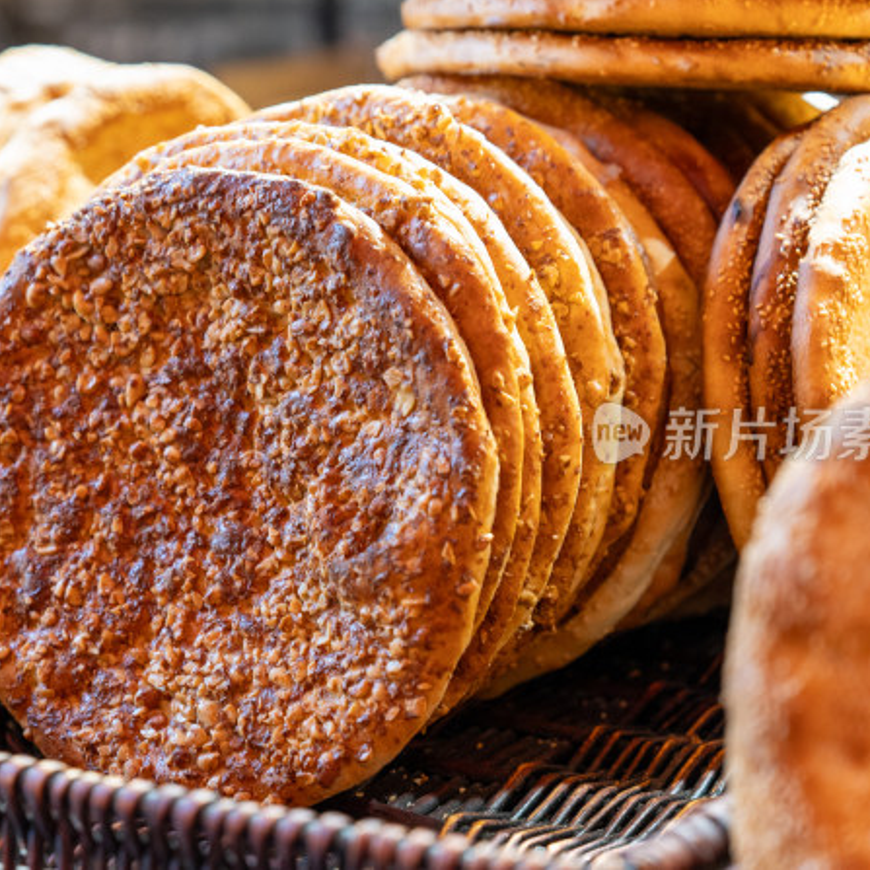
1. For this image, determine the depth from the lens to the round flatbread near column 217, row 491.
87.7 cm
